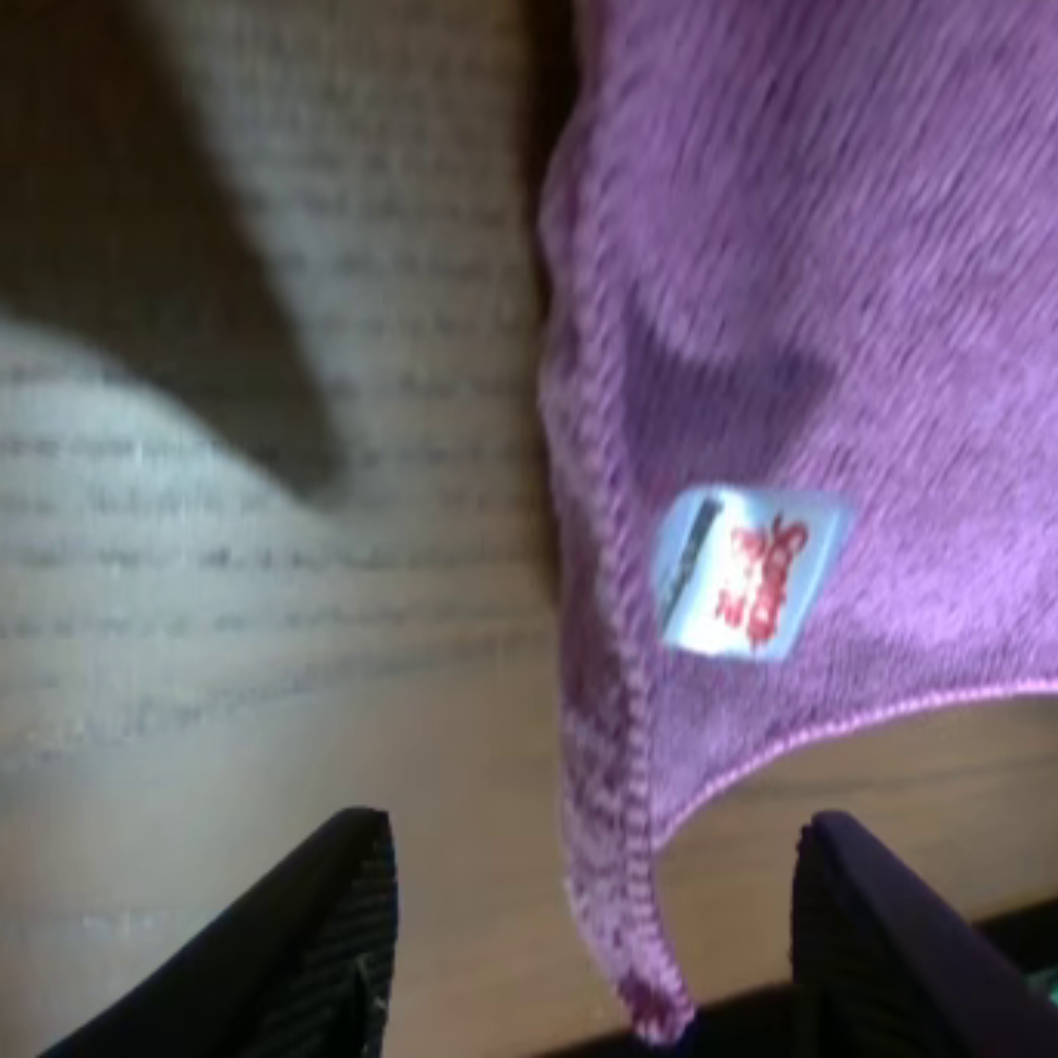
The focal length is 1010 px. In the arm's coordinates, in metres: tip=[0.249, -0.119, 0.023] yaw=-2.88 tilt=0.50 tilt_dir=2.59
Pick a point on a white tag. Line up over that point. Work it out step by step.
White tag: pixel (717, 578)
Where the gripper would land: (468, 576)
Offset right in the picture: about 0.028 m
Offset up in the picture: about -0.002 m
Picture right, in the arm's axes = (cos(yaw), sin(yaw)) = (cos(-2.88), sin(-2.88)) = (-0.966, -0.259)
Picture up, in the arm's axes = (-sin(yaw), cos(yaw)) = (0.259, -0.966)
Move = offset right * picture right + offset up * picture up = 0.028 * (-0.966, -0.259) + (-0.002) * (0.259, -0.966) = (-0.028, -0.005) m
New position = tip + move = (0.249, -0.119) + (-0.028, -0.005) = (0.221, -0.124) m
Distance to move = sqrt((-0.028)^2 + (-0.005)^2) = 0.028 m
Already lined up (within 0.02 m)? 0.028 >= 0.02, so no
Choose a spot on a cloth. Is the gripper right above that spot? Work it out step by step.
Cloth: pixel (1053, 239)
Where the gripper would land: (468, 576)
Offset right in the picture: about 0.064 m
Offset up in the picture: about 0.036 m
Picture right, in the arm's axes = (cos(yaw), sin(yaw)) = (cos(-2.88), sin(-2.88)) = (-0.966, -0.259)
Picture up, in the arm's axes = (-sin(yaw), cos(yaw)) = (0.259, -0.966)
Move = offset right * picture right + offset up * picture up = 0.064 * (-0.966, -0.259) + 0.036 * (0.259, -0.966) = (-0.052, -0.051) m
New position = tip + move = (0.249, -0.119) + (-0.052, -0.051) = (0.197, -0.170) m
Distance to move = sqrt((-0.052)^2 + (-0.051)^2) = 0.073 m
Lined up (within 0.02 m)? 0.073 >= 0.02, so no
